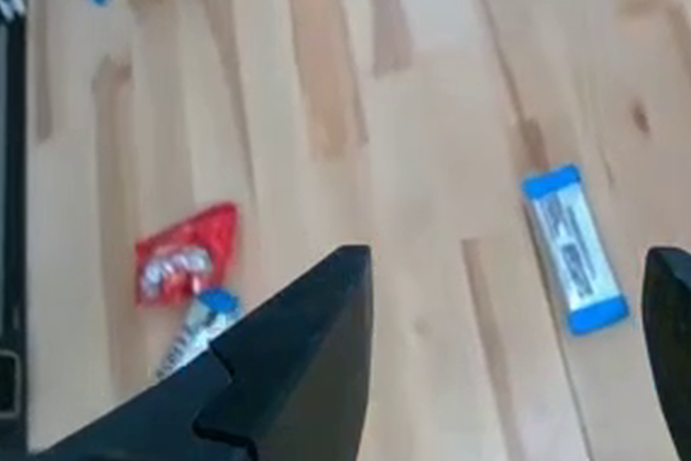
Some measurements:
For a 2in opening, is the red packet near (180, 255) narrow enough? (Y/N) N.
What is the distance between the camera and the red packet near (180, 255)? About 20.5in.
